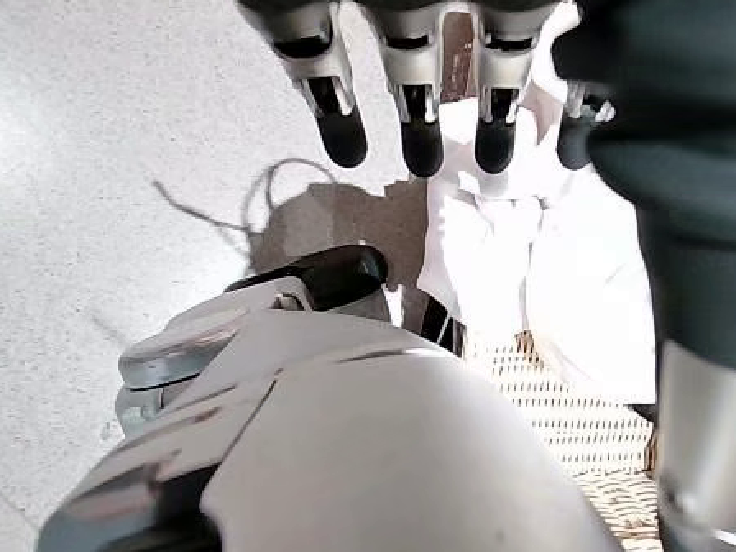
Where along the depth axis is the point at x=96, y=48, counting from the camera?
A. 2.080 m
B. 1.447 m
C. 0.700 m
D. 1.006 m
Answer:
C.
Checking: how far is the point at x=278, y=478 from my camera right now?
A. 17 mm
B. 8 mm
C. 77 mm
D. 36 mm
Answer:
C.
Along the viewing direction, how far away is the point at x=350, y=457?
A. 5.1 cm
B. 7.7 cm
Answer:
B.
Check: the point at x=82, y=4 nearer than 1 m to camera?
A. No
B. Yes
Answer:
B.
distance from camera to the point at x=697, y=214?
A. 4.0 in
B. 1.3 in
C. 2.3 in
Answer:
C.
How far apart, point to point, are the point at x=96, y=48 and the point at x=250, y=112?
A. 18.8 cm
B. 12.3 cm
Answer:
A.
